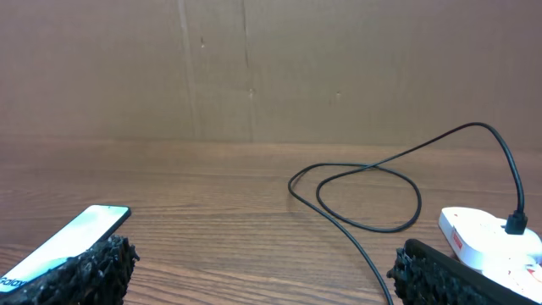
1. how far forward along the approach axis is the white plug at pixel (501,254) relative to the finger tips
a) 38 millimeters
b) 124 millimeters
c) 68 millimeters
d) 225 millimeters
b)
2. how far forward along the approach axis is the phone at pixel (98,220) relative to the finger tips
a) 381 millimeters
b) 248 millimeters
b)
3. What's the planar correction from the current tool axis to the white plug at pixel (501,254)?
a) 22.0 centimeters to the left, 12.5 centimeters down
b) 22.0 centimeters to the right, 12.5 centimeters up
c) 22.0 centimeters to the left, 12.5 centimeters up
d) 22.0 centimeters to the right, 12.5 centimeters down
d)
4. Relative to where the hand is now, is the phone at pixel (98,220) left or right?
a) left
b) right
a)
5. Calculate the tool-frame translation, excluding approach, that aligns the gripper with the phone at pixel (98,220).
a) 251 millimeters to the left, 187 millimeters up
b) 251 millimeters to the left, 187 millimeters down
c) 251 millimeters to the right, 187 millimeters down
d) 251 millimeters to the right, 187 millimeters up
b)
